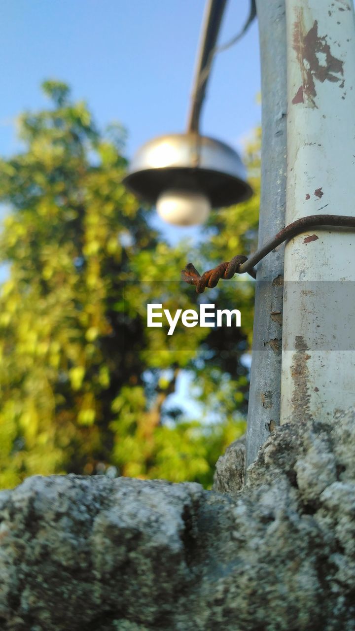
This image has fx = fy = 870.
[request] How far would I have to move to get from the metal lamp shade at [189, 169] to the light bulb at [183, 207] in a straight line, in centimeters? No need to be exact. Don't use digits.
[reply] Thirteen centimetres
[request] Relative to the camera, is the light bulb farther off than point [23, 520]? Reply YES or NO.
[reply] YES
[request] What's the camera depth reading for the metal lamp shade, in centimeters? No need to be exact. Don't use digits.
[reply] One hundred sixty-four centimetres
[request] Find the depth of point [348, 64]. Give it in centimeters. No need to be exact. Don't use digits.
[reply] One hundred six centimetres
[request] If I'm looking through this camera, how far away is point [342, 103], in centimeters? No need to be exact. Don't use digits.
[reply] One hundred four centimetres
